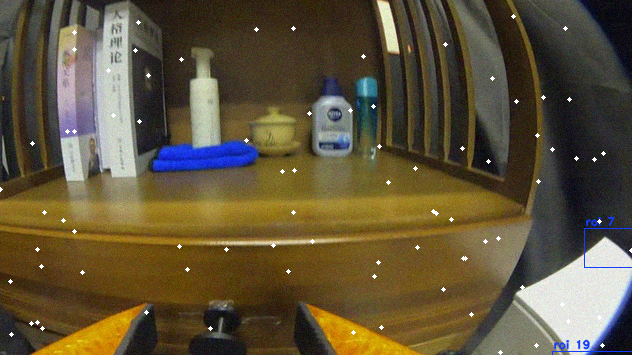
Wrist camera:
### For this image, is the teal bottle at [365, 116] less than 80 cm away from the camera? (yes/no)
yes

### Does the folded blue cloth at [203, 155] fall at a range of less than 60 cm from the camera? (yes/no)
yes

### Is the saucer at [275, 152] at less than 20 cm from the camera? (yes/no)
no

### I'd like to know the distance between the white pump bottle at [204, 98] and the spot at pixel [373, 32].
36.0 cm

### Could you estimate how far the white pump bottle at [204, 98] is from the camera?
36.8 cm

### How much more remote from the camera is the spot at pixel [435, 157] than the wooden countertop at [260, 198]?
15.1 cm

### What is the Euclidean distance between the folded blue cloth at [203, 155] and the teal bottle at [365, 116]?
25.5 cm

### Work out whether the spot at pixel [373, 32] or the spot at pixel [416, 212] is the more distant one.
the spot at pixel [373, 32]

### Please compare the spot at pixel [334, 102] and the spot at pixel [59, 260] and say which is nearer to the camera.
the spot at pixel [59, 260]

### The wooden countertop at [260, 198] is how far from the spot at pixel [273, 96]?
31.6 cm

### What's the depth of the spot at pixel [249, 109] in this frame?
48.1 cm

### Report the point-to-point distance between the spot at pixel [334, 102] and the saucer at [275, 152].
12.5 cm

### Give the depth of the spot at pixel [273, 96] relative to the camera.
48.5 cm

